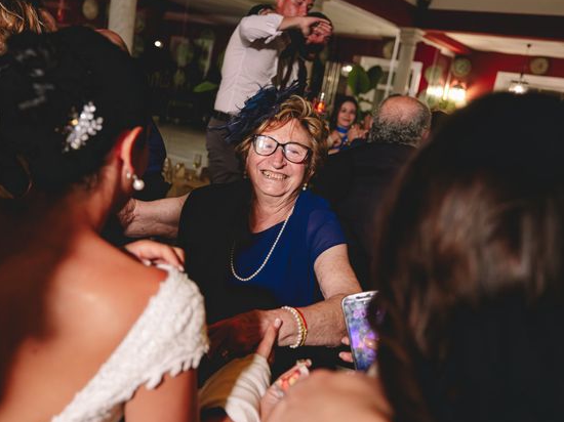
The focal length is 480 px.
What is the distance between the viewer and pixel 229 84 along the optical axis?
11.1 ft

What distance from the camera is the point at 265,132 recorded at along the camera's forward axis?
6.36 ft

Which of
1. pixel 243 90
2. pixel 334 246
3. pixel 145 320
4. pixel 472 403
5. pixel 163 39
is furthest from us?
pixel 163 39

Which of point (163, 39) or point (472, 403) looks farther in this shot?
point (163, 39)

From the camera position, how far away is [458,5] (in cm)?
854

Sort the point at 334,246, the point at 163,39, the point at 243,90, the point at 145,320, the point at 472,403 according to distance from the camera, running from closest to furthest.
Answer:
the point at 472,403 → the point at 145,320 → the point at 334,246 → the point at 243,90 → the point at 163,39

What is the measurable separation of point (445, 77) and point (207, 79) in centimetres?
729

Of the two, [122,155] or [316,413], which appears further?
[122,155]

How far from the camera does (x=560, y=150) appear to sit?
0.51 metres

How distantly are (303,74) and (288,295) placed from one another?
2.10m

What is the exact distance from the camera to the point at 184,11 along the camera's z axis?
8.69m

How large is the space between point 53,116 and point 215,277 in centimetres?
109

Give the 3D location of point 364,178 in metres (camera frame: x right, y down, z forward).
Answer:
(0.45, -0.18, 2.63)

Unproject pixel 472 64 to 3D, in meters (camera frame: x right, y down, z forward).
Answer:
(5.09, -3.94, 12.90)

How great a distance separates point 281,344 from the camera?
142 centimetres

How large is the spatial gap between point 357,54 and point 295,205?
11.4m

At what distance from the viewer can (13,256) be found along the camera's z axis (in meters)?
0.79

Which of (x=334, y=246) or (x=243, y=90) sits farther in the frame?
(x=243, y=90)

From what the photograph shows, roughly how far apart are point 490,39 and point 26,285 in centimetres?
1170

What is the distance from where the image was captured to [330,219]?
6.02 ft

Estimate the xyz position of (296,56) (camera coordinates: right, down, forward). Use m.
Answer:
(0.10, -1.08, 3.35)

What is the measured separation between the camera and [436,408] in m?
0.56

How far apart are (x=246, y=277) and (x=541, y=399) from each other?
53.4 inches
